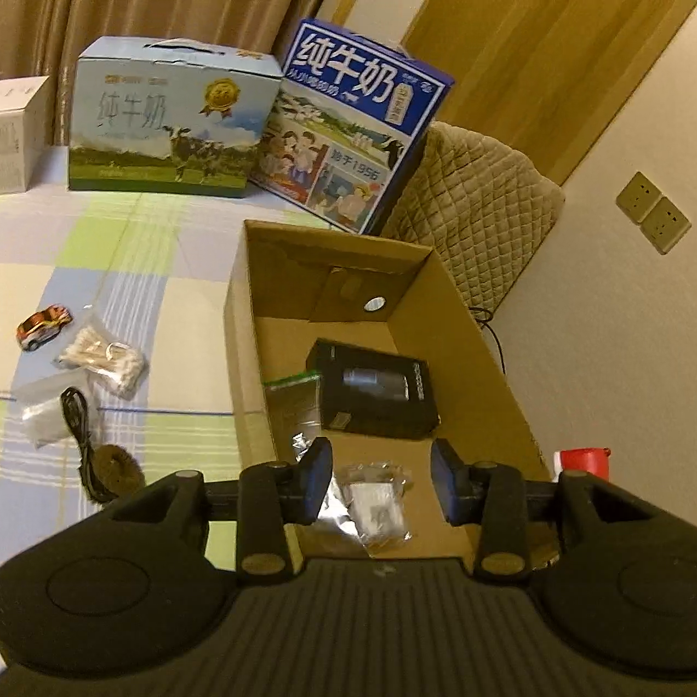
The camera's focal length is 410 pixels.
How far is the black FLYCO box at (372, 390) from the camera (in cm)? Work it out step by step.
True size ≈ 8.6 cm
Endpoints: (366, 434), (378, 351)
Size in pixels = √((378 − 366)² + (434 − 351)²) = 84 px
Depth = focal length × true size / size in pixels = 410 × 8.6 / 84 = 42.0 cm
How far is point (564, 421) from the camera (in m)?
0.831
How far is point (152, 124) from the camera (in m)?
0.402
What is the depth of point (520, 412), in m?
0.336
